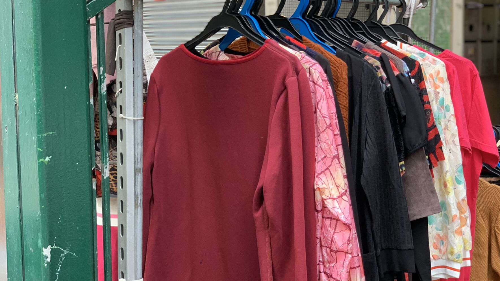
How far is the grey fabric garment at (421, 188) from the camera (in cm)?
168.0
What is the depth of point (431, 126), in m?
1.721
